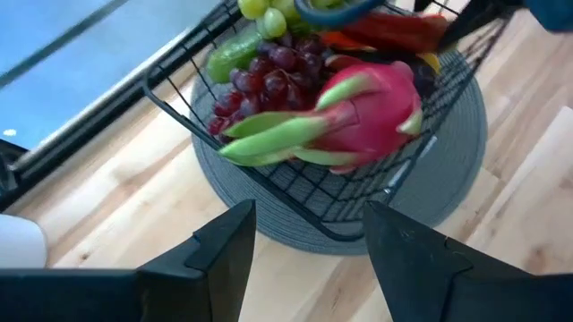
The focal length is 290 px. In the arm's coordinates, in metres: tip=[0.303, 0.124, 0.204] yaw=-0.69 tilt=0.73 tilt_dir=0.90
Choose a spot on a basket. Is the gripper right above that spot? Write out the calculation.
Basket: at (372, 183)
Spot straight below the gripper: (303, 255)
Error right in the image ≈ 0.081 m
Error up in the image ≈ 0.077 m
Image right, in the arm's axes = (cos(yaw), sin(yaw)) = (cos(-0.69), sin(-0.69)) = (0.771, -0.637)
Image up, in the arm's axes = (-sin(yaw), cos(yaw)) = (0.637, 0.771)
Move = error right × image right + error up × image up = 0.081 × (0.771, -0.637) + 0.077 × (0.637, 0.771) = (0.112, 0.008) m
Goal = tip + move = (0.303, 0.124) + (0.112, 0.008) = (0.415, 0.132) m
Length of the move = √(0.112² + 0.008²) = 0.112 m
Lined up (within 0.02 m)? 0.112 ≥ 0.02, so no
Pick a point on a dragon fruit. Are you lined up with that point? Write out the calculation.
Dragon fruit: at (363, 121)
Spot straight below the gripper: (303, 255)
Error right in the image ≈ 0.044 m
Error up in the image ≈ 0.085 m
Image right, in the arm's axes = (cos(yaw), sin(yaw)) = (cos(-0.69), sin(-0.69)) = (0.771, -0.637)
Image up, in the arm's axes = (-sin(yaw), cos(yaw)) = (0.637, 0.771)
Move = error right × image right + error up × image up = 0.044 × (0.771, -0.637) + 0.085 × (0.637, 0.771) = (0.088, 0.038) m
Goal = tip + move = (0.303, 0.124) + (0.088, 0.038) = (0.391, 0.162) m
Length of the move = √(0.088² + 0.038²) = 0.096 m
Lined up (within 0.02 m)? 0.096 ≥ 0.02, so no
